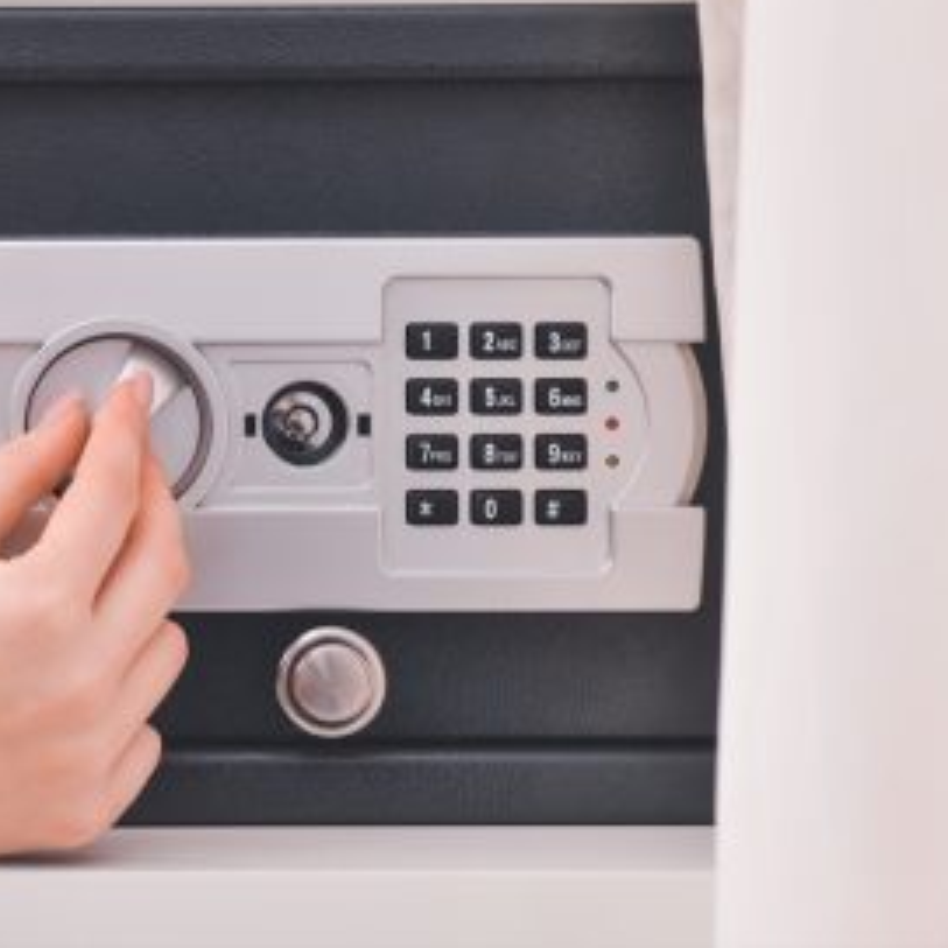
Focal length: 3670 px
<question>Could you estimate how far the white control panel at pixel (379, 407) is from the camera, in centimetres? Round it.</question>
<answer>~103 centimetres</answer>
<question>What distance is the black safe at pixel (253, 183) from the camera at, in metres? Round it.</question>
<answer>~1.05 metres</answer>
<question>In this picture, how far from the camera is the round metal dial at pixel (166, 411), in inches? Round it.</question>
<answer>~40 inches</answer>
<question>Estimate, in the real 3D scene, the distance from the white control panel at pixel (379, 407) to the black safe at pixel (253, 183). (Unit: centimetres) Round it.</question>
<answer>~7 centimetres</answer>
